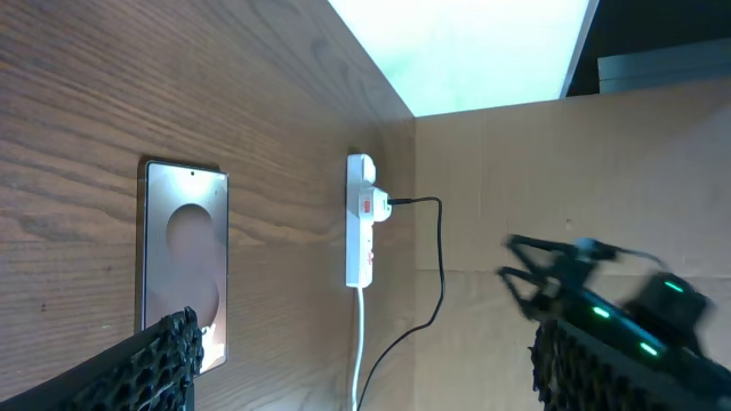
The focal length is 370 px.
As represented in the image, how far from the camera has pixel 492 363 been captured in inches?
35.15

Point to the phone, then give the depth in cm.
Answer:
(183, 257), 27.5 cm

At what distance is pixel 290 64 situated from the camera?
434 millimetres

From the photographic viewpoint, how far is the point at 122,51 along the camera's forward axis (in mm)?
243

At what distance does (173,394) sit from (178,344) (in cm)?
1.1

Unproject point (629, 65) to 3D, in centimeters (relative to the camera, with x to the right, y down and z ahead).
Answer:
(59.7, -32.2, 84.0)

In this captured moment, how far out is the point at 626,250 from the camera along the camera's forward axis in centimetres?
81.5

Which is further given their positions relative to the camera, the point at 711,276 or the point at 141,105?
the point at 711,276

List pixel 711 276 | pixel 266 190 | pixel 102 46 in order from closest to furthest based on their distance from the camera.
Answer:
pixel 102 46 < pixel 266 190 < pixel 711 276

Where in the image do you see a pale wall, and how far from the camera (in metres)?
[458,46], 0.651 metres

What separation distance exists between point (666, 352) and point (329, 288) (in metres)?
0.397

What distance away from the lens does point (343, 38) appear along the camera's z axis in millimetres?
577

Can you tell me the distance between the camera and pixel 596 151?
849 millimetres

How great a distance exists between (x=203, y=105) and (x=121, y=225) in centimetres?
12.0

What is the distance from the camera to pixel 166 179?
0.262 meters

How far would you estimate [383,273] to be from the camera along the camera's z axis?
73.0cm

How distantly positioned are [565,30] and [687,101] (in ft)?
1.393

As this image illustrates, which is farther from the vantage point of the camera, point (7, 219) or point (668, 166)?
point (668, 166)

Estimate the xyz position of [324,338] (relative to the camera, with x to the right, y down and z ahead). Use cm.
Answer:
(-5.9, 18.0, 50.2)
